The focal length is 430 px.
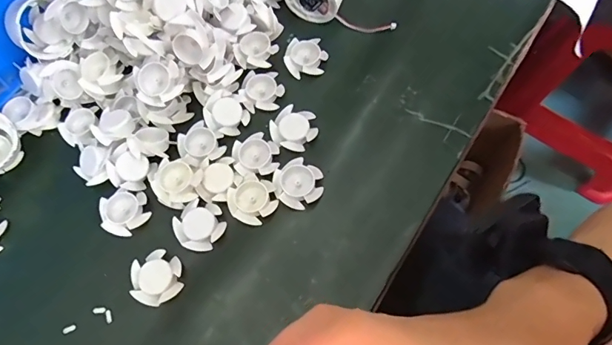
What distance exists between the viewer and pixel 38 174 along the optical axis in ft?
1.243

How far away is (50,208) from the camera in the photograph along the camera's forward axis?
14.45 inches

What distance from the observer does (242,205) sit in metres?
0.360

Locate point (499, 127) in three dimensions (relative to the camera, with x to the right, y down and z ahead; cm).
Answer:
(39.4, -9.2, 89.8)

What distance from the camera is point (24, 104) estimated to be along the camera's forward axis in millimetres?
379

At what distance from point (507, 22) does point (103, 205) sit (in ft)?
1.326

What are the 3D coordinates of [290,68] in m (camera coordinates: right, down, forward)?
(-0.016, -0.098, 0.403)

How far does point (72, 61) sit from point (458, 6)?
37.3cm

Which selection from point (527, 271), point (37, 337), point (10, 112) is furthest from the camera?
point (10, 112)

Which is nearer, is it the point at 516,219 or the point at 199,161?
the point at 516,219

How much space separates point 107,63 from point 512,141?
81.7 centimetres

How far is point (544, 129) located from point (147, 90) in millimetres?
948

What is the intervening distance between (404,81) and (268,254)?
0.199 metres

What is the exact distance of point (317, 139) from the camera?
380 mm

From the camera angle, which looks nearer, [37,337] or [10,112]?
[37,337]

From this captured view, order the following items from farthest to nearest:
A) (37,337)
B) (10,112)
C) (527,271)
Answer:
1. (10,112)
2. (37,337)
3. (527,271)

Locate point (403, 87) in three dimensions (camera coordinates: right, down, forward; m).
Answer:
(0.088, -0.077, 0.394)

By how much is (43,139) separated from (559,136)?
1035mm

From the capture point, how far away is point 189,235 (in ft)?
1.117

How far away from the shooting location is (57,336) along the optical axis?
32.5 cm

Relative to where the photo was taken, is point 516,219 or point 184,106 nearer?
point 516,219

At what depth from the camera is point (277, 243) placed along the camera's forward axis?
345mm

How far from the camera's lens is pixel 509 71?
39.7 centimetres
